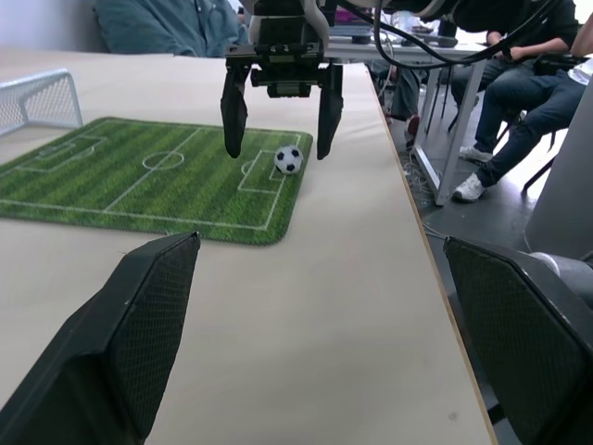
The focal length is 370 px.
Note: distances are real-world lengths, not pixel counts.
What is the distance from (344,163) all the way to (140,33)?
950 millimetres

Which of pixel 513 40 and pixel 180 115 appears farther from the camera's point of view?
pixel 180 115

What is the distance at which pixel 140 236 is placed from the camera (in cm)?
20.9

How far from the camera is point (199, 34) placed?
112.9cm

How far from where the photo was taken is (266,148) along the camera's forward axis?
0.33 meters

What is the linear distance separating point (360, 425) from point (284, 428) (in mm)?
26

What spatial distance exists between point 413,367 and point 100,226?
0.19 metres

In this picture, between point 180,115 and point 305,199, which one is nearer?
point 305,199

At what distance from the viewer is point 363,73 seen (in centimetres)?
66.3

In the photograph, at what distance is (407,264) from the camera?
19.7 cm

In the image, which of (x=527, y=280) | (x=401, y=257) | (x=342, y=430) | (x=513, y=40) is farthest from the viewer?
(x=513, y=40)

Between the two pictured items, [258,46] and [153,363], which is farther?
[258,46]

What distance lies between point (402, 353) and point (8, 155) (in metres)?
0.34

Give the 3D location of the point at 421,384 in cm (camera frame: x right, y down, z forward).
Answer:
(4.7, 6.0, 13.6)

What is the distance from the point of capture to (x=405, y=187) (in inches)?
10.78

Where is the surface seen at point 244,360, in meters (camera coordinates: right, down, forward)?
(-0.020, 0.053, 0.141)

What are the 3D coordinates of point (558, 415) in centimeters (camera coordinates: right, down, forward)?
(4.4, 3.3, 6.1)

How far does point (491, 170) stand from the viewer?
64.54 inches

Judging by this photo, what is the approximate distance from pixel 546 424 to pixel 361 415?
7.2 centimetres

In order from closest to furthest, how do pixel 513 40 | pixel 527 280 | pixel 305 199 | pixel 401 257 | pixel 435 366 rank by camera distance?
1. pixel 527 280
2. pixel 435 366
3. pixel 401 257
4. pixel 305 199
5. pixel 513 40

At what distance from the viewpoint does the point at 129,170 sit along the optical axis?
28.1 centimetres

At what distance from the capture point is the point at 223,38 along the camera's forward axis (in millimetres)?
1187

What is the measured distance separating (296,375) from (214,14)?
126.2cm
